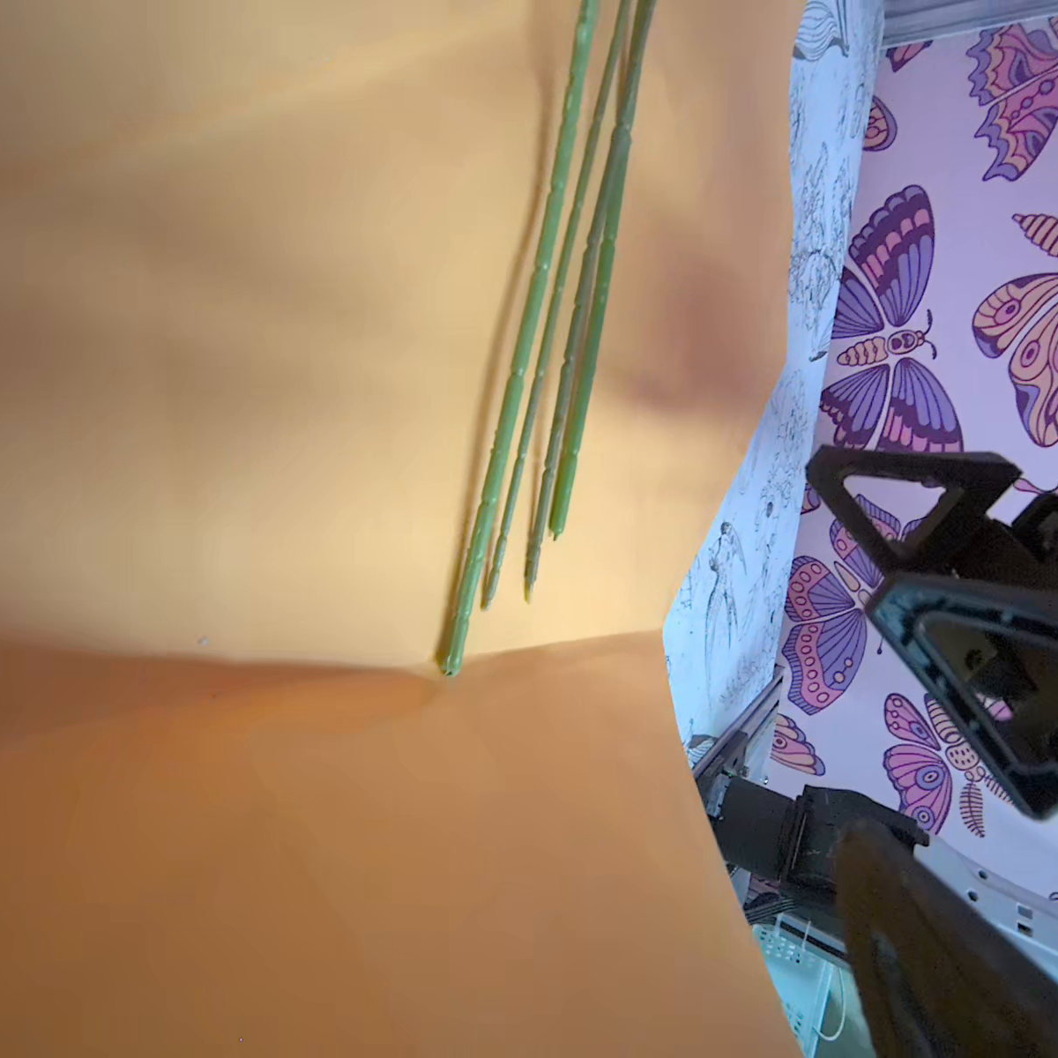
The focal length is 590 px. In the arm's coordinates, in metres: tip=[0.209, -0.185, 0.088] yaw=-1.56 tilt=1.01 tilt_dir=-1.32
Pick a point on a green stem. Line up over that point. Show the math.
Green stem: at (493, 490)
Going straight down, the gripper lands at: (259, 706)
Gap right in the picture: about 0.081 m
Gap up in the picture: about 0.031 m
Picture right, in the arm's axes = (cos(yaw), sin(yaw)) = (cos(-1.56), sin(-1.56)) = (0.011, -1.000)
Picture up, in the arm's axes = (-sin(yaw), cos(yaw)) = (1.000, 0.011)
Move = gap right * picture right + gap up * picture up = 0.081 * (0.011, -1.000) + 0.031 * (1.000, 0.011) = (0.032, -0.081) m
Target = tip + move = (0.209, -0.185) + (0.032, -0.081) = (0.241, -0.266) m
Distance to move = sqrt(0.032^2 + (-0.081)^2) = 0.087 m
Lined up before the move (within 0.02 m)? 0.087 >= 0.02, so no
